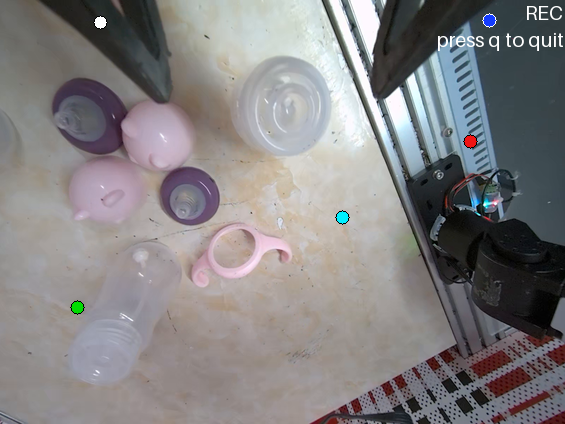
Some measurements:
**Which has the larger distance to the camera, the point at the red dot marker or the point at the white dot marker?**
The point at the red dot marker lies farther out.

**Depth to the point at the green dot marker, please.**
The depth is 32.5 cm.

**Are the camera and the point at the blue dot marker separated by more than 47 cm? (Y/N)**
N

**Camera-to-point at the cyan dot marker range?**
Somewhere near 33.4 cm.

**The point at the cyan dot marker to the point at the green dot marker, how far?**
About 39.2 cm.

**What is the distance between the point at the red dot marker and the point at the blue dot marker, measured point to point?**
approx 12.0 cm

